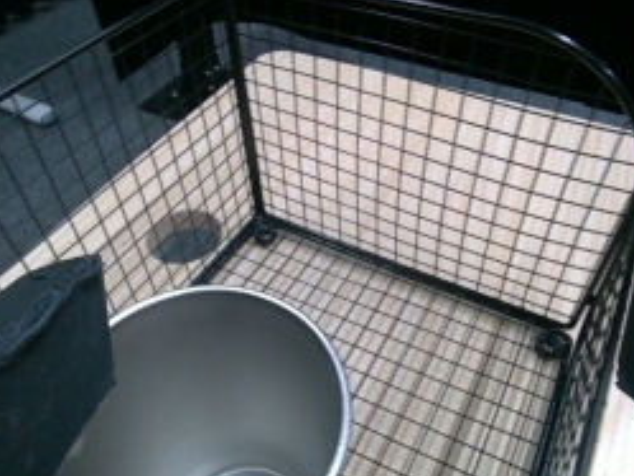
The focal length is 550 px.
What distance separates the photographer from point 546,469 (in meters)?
0.239

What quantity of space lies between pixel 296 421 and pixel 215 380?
35 mm

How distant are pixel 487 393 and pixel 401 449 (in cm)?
5.5

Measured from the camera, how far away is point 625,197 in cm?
38.0

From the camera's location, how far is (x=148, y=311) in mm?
176

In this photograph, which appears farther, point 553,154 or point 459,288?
point 553,154

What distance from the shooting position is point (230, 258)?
0.349m

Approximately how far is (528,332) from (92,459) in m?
0.226

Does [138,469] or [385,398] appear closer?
[138,469]

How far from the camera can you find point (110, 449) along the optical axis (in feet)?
0.640

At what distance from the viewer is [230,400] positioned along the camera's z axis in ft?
0.722

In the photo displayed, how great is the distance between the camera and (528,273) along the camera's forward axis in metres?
0.335

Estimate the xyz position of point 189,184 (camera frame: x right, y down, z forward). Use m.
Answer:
(-0.093, -0.039, 0.404)

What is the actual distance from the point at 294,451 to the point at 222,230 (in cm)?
17.2

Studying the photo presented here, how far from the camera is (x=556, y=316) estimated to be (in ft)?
1.024

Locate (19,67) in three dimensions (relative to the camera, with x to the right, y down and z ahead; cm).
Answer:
(-103.2, -59.1, 190.3)

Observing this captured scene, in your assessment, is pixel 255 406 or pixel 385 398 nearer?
pixel 255 406
